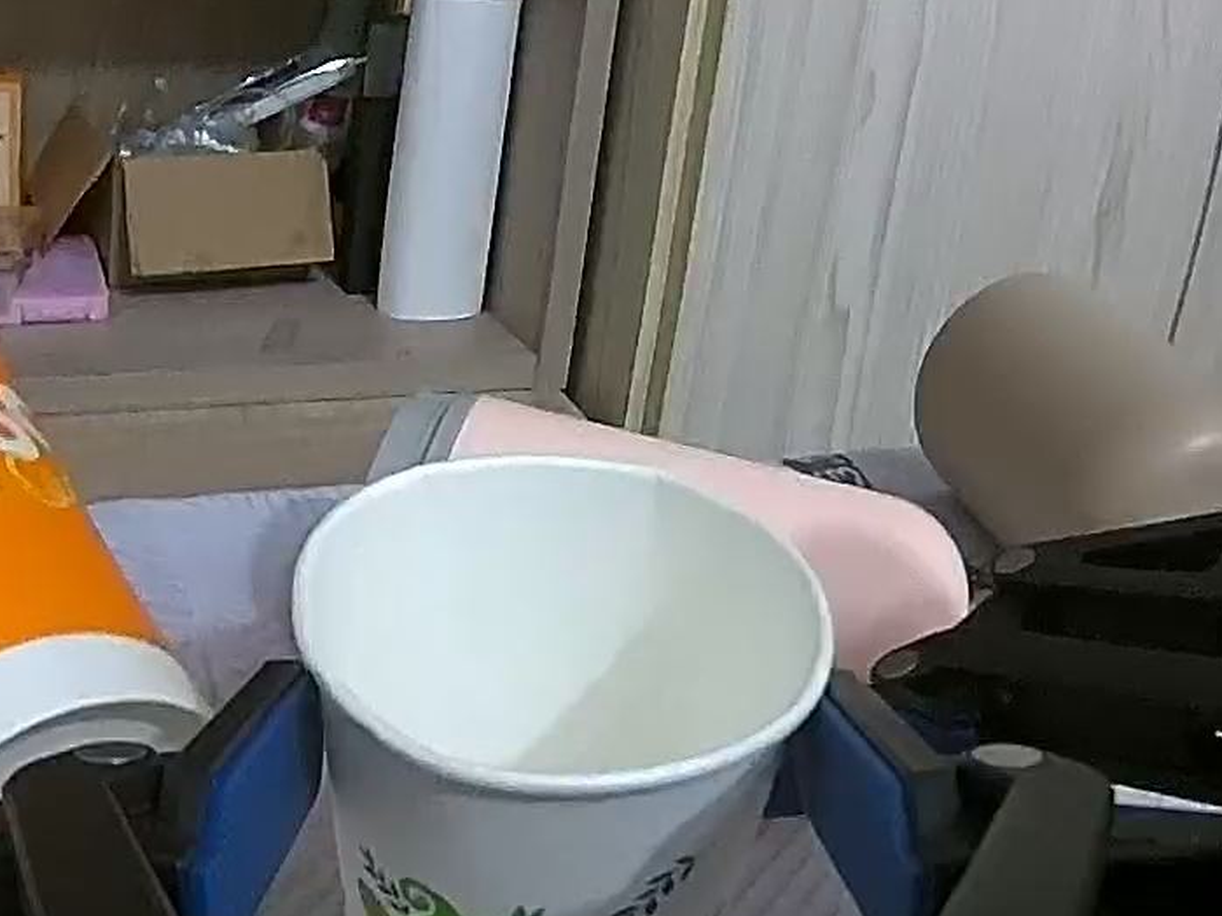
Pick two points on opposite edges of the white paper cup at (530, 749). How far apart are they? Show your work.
Real span ≈ 4.8 cm
Edges: (326, 758), (786, 738)
Span in pixels = sqrt((786 - 326)^2 + (758 - 738)^2) = 460 px
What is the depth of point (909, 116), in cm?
63.4
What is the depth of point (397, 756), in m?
0.126
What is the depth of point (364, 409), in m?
0.616
